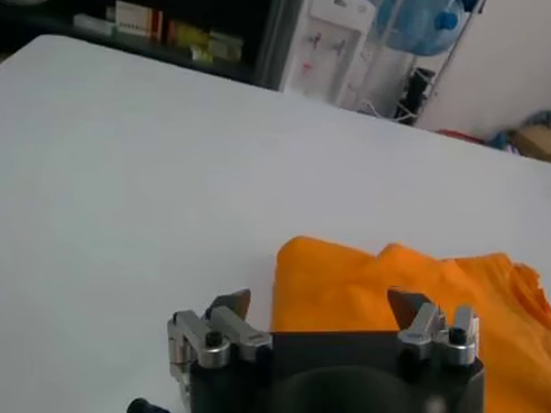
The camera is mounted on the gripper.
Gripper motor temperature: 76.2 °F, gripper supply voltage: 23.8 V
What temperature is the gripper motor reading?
76.2 °F
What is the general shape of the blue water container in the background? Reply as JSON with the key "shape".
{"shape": "rounded, like a cylinder"}
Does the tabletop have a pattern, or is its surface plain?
Plain and smooth
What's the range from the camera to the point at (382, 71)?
188 cm
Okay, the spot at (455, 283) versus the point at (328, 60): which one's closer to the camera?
the spot at (455, 283)
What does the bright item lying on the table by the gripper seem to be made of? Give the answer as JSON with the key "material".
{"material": "fabric"}
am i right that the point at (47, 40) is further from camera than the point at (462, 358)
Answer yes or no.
yes
